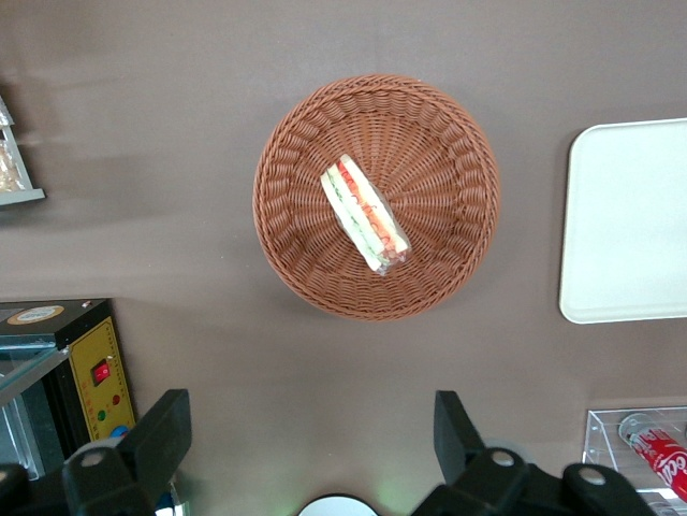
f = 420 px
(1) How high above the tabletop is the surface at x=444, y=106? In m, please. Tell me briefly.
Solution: Measured up from the tabletop, the surface at x=444, y=106 is at 0.058 m.
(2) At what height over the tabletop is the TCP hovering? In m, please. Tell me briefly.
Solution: To bring its tips level with the tabletop, the hand must descend 0.409 m.
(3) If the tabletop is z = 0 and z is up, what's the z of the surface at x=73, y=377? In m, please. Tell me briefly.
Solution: The surface at x=73, y=377 is 0.114 m above the tabletop.
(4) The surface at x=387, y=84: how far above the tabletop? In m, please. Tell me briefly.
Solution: Measured up from the tabletop, the surface at x=387, y=84 is at 0.058 m.
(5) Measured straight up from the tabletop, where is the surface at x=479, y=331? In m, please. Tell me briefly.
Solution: The surface at x=479, y=331 is 0.000 m above the tabletop.
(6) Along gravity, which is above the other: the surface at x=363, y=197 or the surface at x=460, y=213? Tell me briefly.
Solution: Of the surface at x=363, y=197 and the surface at x=460, y=213, the surface at x=363, y=197 is higher.
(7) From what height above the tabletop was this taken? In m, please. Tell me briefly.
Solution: The lens's height over the tabletop is 0.551 m.
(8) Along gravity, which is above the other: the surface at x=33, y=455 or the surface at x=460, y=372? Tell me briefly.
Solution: The one that's higher is the surface at x=33, y=455.
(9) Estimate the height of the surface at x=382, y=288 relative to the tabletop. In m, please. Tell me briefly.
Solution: Relative to the tabletop, the height of the surface at x=382, y=288 is 0.020 m.
